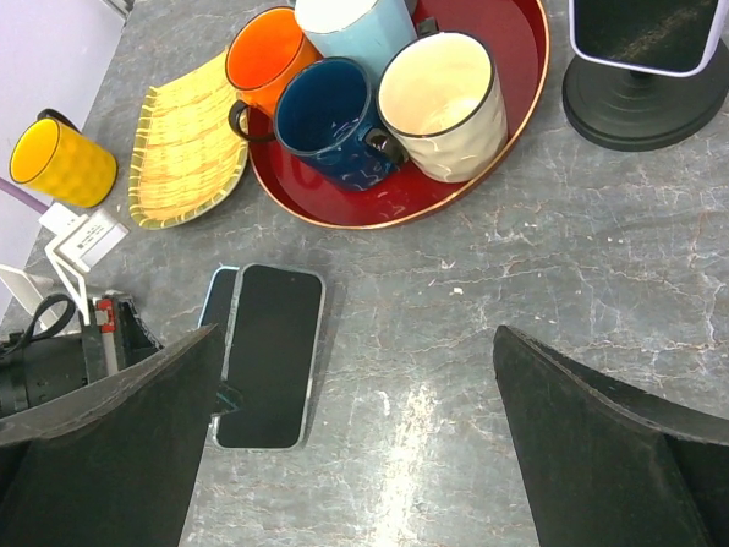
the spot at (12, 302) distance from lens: 64 centimetres.
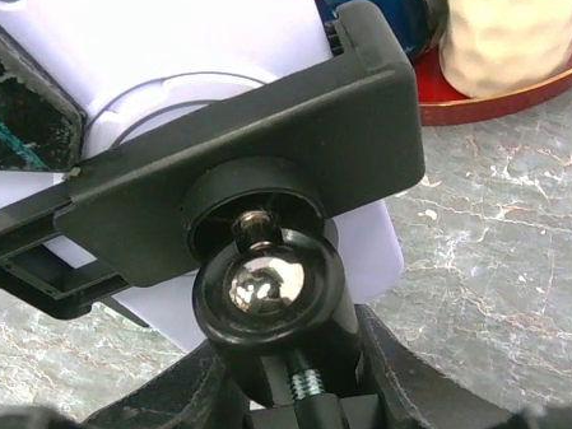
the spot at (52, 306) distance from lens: 11 centimetres.
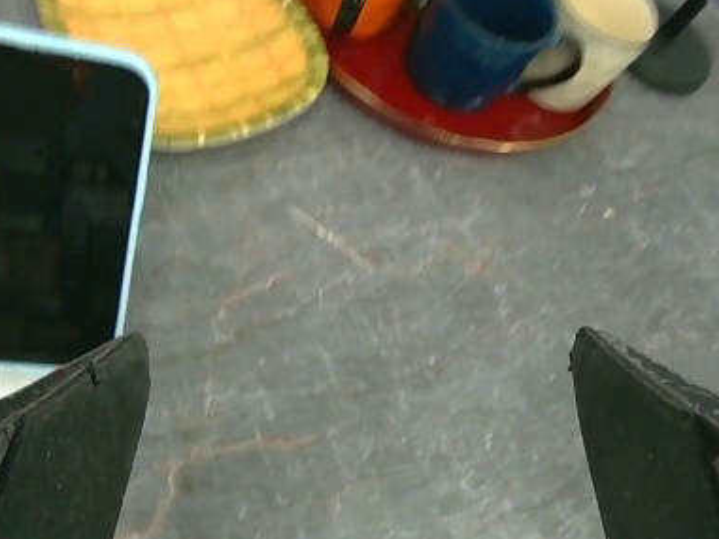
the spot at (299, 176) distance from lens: 49 centimetres.
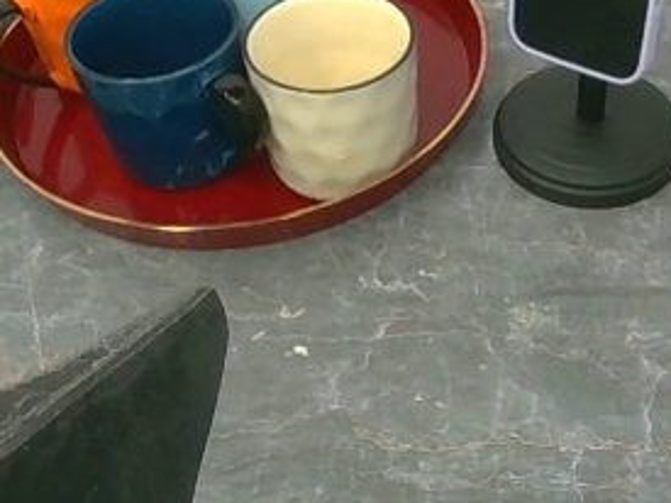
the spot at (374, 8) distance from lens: 51 centimetres.
